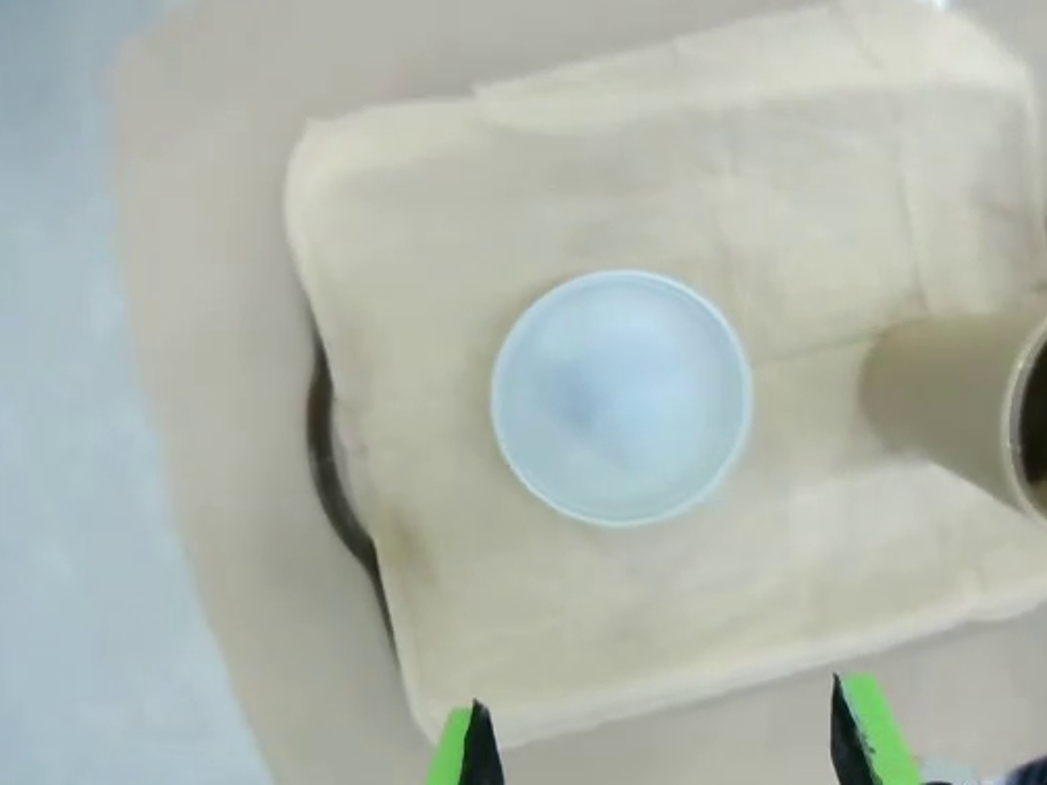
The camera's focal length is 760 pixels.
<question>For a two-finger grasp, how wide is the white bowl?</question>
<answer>128 mm</answer>
